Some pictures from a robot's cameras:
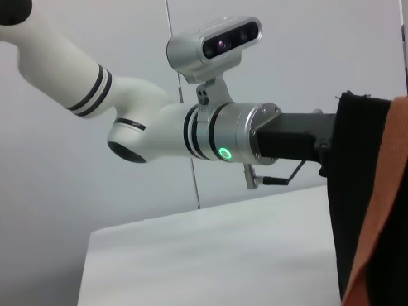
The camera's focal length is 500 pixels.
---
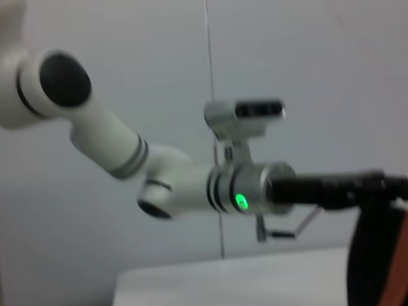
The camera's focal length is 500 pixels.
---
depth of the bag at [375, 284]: 0.356 m.
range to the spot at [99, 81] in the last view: 0.875 m.
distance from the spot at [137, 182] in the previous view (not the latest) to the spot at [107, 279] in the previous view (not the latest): 0.270 m.
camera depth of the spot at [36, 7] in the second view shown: 0.855 m.
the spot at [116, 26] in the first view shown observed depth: 0.820 m.
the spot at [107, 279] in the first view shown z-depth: 0.611 m.
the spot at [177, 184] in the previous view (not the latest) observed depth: 0.873 m.
